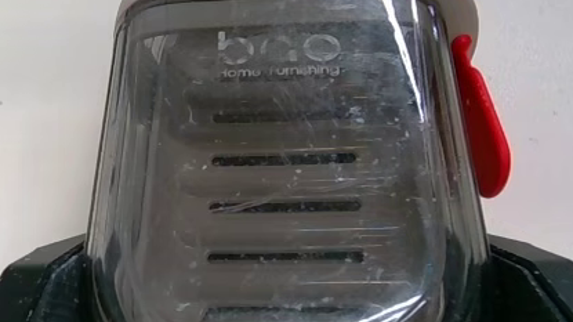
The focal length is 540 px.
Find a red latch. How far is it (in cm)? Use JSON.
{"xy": [488, 144], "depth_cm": 9.8}
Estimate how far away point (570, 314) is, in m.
0.065
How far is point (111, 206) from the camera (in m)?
0.086
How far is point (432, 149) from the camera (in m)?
0.085
